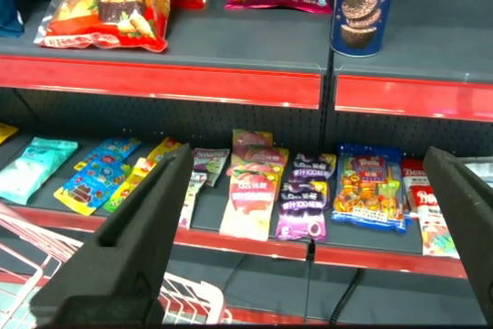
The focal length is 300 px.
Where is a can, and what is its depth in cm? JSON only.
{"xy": [360, 15], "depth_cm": 33.0}
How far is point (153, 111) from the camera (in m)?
0.789
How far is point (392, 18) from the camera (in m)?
0.434
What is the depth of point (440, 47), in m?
0.368
